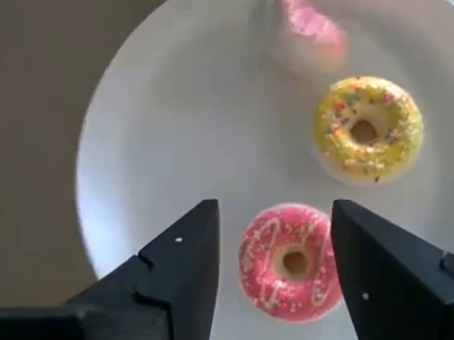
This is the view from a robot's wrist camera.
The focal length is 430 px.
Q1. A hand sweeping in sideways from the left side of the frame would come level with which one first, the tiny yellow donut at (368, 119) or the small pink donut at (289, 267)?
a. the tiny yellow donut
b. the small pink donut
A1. b

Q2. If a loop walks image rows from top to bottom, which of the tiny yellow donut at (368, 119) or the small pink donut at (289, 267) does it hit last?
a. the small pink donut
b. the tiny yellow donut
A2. a

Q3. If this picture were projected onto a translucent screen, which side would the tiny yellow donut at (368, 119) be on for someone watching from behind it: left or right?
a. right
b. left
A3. b

